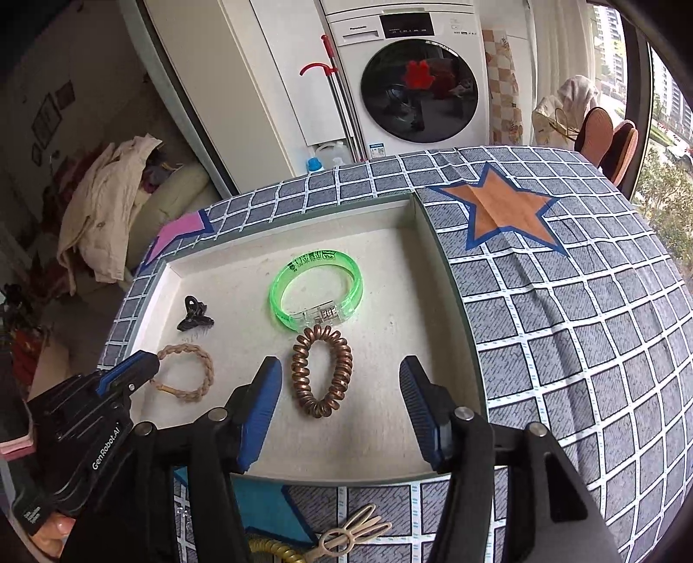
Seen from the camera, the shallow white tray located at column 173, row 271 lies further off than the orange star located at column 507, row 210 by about 6 centimeters.
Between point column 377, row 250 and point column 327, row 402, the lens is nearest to point column 327, row 402.
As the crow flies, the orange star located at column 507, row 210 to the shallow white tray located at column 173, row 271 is 39 centimeters.
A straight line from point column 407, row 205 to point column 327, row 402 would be 18 centimeters long.
